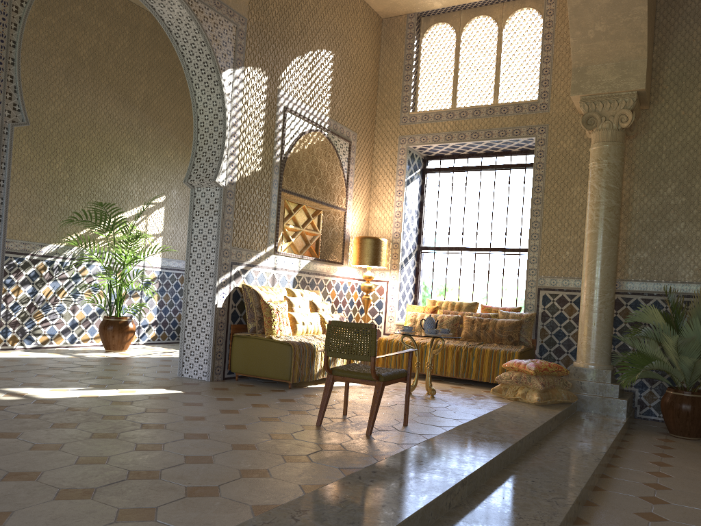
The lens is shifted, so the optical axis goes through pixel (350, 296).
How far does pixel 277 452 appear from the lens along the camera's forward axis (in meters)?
5.60

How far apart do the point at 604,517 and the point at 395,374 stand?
257 centimetres

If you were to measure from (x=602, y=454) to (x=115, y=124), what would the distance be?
12.1 metres

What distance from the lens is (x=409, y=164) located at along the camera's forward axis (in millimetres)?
13702

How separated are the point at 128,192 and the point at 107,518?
11.8 m

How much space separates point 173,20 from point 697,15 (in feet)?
29.9

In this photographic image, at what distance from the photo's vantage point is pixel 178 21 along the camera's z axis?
9.06 metres

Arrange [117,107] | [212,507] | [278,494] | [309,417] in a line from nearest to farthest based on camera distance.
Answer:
[212,507] < [278,494] < [309,417] < [117,107]

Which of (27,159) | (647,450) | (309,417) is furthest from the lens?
(27,159)

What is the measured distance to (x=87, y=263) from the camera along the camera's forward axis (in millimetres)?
13403

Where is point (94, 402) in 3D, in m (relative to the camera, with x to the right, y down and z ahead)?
(-3.11, 1.28, 7.35)

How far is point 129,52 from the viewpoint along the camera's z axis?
46.1 ft

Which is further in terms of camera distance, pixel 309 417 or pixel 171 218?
pixel 171 218

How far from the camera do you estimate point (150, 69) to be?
14625 millimetres

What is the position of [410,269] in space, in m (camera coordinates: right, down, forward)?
(1.39, -0.64, 14.10)

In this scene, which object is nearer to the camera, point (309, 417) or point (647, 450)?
point (309, 417)

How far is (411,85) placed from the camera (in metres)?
13.6

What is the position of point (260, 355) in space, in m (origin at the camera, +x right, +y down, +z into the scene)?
(-1.42, 0.93, 9.59)

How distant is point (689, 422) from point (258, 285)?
725 cm

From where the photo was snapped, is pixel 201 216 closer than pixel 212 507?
No

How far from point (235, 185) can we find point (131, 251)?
4842 mm

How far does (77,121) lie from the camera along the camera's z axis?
42.6ft

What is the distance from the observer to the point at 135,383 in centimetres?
899
